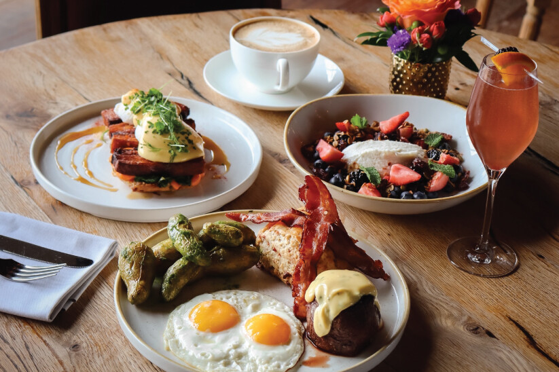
### how much further is the white saucer seen at column 289, row 100 than the champagne flute seen at column 497, row 151 from the cam
Report lengths in metres. A rough figure will do. Use a full sentence.
Depth-wise, the white saucer seen at column 289, row 100 exceeds the champagne flute seen at column 497, row 151 by 0.28 m.

### From the champagne flute seen at column 497, row 151, how far is the white saucer seen at column 289, row 100, in metres? A rough figure will do. Use a full sentence.
The Euclidean distance from the champagne flute seen at column 497, row 151 to the white saucer seen at column 289, row 100 measures 0.34 m.

### Now find how far the spot at column 437, row 268 is from the coffee cup seen at column 274, row 51. Report lengths in metres. A rough figure will do. Use a full sentence.
As the crow flies, the coffee cup seen at column 274, row 51 to the spot at column 437, row 268 is 0.37 m.

